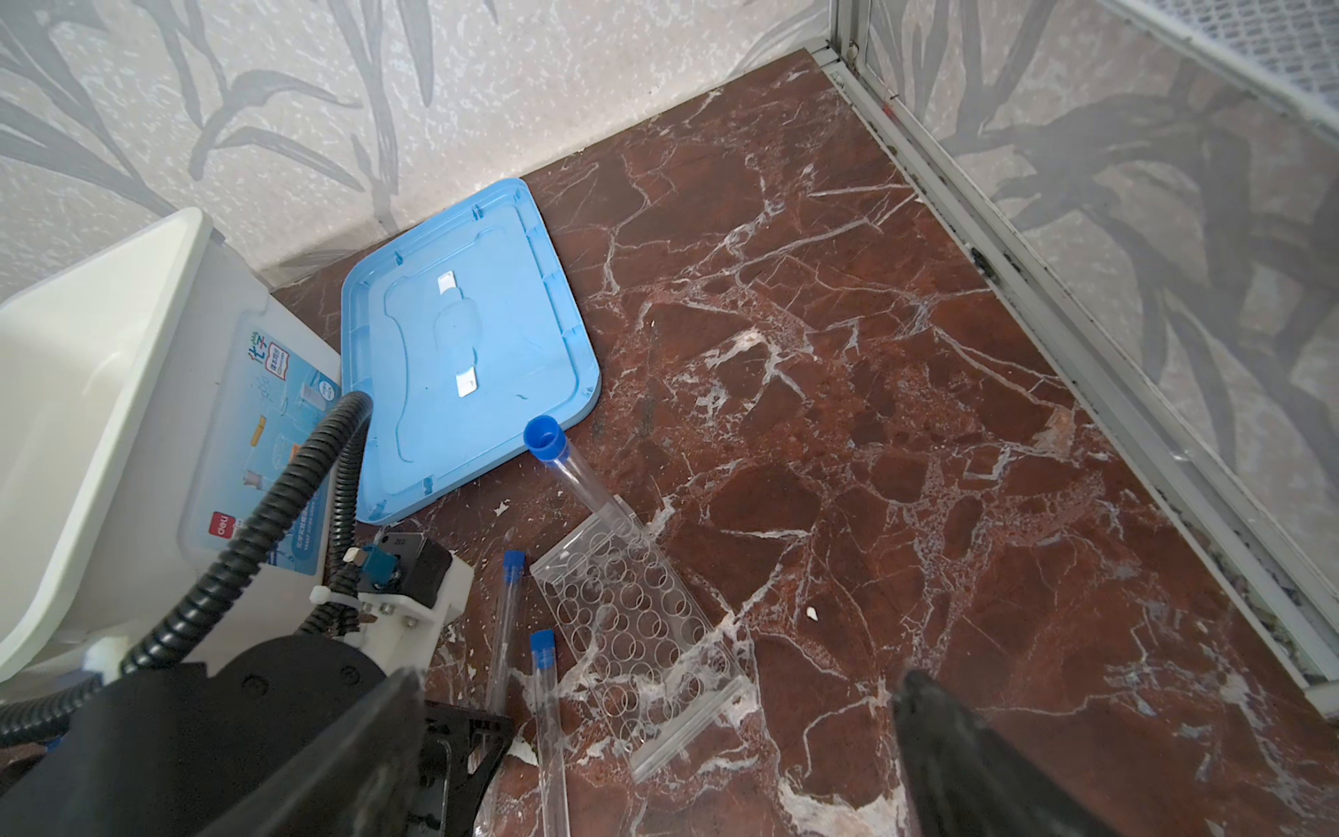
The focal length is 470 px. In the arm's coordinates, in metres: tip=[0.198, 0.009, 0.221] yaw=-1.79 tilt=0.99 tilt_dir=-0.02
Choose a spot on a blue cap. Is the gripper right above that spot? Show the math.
Blue cap: pixel (546, 440)
Where the gripper would land: (754, 690)
Gap right in the image ≈ -0.063 m
Gap up in the image ≈ 0.087 m
Image right, in the arm's axes = (cos(yaw), sin(yaw)) = (cos(-1.79), sin(-1.79)) = (-0.217, -0.976)
Image up, in the arm's axes = (-sin(yaw), cos(yaw)) = (0.976, -0.217)
Move = gap right · image right + gap up · image up = -0.063 · (-0.217, -0.976) + 0.087 · (0.976, -0.217) = (0.099, 0.043) m
Target = tip + move = (0.198, 0.009) + (0.099, 0.043) = (0.297, 0.052) m
Distance to move = √(0.099² + 0.043²) = 0.108 m
Lined up (within 0.02 m)? 0.108 ≥ 0.02, so no
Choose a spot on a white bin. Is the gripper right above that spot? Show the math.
White bin: pixel (155, 356)
Where the gripper would land: (754, 690)
Gap right in the image ≈ -0.342 m
Gap up in the image ≈ 0.180 m
Image right, in the arm's axes = (cos(yaw), sin(yaw)) = (cos(-1.79), sin(-1.79)) = (-0.217, -0.976)
Image up, in the arm's axes = (-sin(yaw), cos(yaw)) = (0.976, -0.217)
Move = gap right · image right + gap up · image up = -0.342 · (-0.217, -0.976) + 0.180 · (0.976, -0.217) = (0.250, 0.295) m
Target = tip + move = (0.198, 0.009) + (0.250, 0.295) = (0.448, 0.304) m
Distance to move = √(0.250² + 0.295²) = 0.387 m
Lined up (within 0.02 m)? 0.387 ≥ 0.02, so no
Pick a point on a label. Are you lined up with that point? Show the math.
Label: pixel (276, 396)
Where the gripper would land: (754, 690)
Gap right in the image ≈ -0.367 m
Gap up in the image ≈ 0.207 m
Image right, in the arm's axes = (cos(yaw), sin(yaw)) = (cos(-1.79), sin(-1.79)) = (-0.217, -0.976)
Image up, in the arm's axes = (-sin(yaw), cos(yaw)) = (0.976, -0.217)
Move = gap right · image right + gap up · image up = -0.367 · (-0.217, -0.976) + 0.207 · (0.976, -0.217) = (0.282, 0.313) m
Target = tip + move = (0.198, 0.009) + (0.282, 0.313) = (0.480, 0.322) m
Distance to move = √(0.282² + 0.313²) = 0.421 m
Lined up (within 0.02 m)? 0.421 ≥ 0.02, so no
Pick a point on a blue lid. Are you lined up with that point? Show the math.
Blue lid: pixel (462, 329)
Where the gripper would land: (754, 690)
Gap right in the image ≈ -0.256 m
Gap up in the image ≈ 0.303 m
Image right, in the arm's axes = (cos(yaw), sin(yaw)) = (cos(-1.79), sin(-1.79)) = (-0.217, -0.976)
Image up, in the arm's axes = (-sin(yaw), cos(yaw)) = (0.976, -0.217)
Move = gap right · image right + gap up · image up = -0.256 · (-0.217, -0.976) + 0.303 · (0.976, -0.217) = (0.351, 0.184) m
Target = tip + move = (0.198, 0.009) + (0.351, 0.184) = (0.549, 0.193) m
Distance to move = √(0.351² + 0.184²) = 0.396 m
Lined up (within 0.02 m)? 0.396 ≥ 0.02, so no
